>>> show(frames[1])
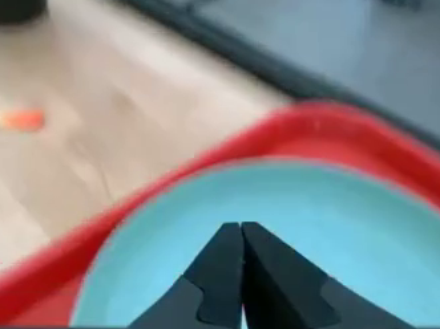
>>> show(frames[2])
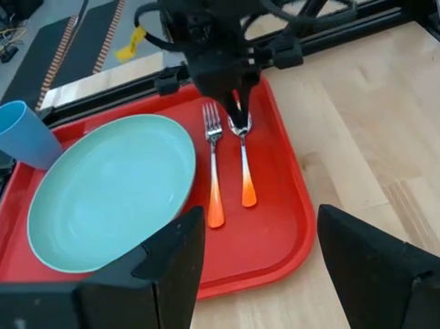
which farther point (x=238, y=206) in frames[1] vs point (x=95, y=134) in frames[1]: point (x=95, y=134) in frames[1]
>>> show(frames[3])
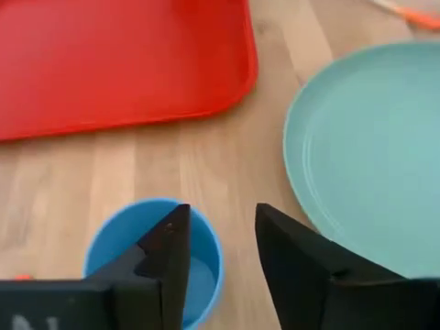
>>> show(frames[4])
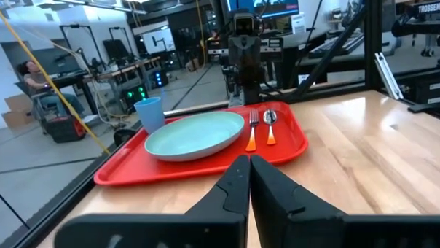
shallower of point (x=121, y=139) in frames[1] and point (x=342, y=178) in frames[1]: point (x=342, y=178) in frames[1]
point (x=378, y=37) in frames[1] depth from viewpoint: 82.1 inches
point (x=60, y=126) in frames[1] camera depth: 15.1 inches
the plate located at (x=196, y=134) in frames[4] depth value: 24.9 inches
